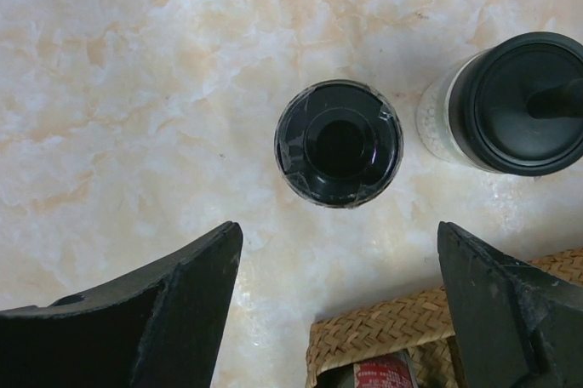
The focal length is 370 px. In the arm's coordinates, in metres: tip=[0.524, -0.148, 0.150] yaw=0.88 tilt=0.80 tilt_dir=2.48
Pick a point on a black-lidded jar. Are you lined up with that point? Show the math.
Black-lidded jar: pixel (513, 111)
Where the gripper would land, going straight down: (343, 198)
Offset right in the image: about 0.074 m
Offset up in the image: about 0.050 m
Image right, in the arm's axes = (cos(yaw), sin(yaw)) = (cos(0.88), sin(0.88)) = (0.637, 0.771)
Image up, in the arm's axes = (-sin(yaw), cos(yaw)) = (-0.771, 0.637)
Move = offset right * image right + offset up * image up = 0.074 * (0.637, 0.771) + 0.050 * (-0.771, 0.637) = (0.009, 0.089) m
Goal = tip + move = (0.524, -0.148) + (0.009, 0.089) = (0.533, -0.059) m
Length of the move = sqrt(0.009^2 + 0.089^2) = 0.089 m
Lined up (within 0.02 m)? 0.089 >= 0.02, so no
